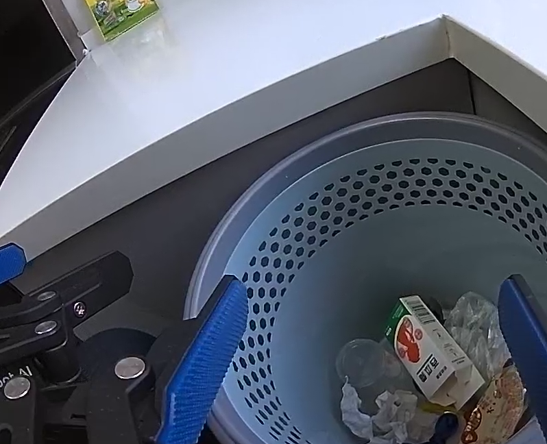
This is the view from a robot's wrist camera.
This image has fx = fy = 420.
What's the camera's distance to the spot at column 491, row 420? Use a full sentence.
Relative to the camera, the spot at column 491, row 420 sits at a depth of 315 millimeters.

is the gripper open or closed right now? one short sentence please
the gripper is open.

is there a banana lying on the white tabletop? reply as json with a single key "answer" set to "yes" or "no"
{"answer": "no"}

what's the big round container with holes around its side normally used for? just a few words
holding trash

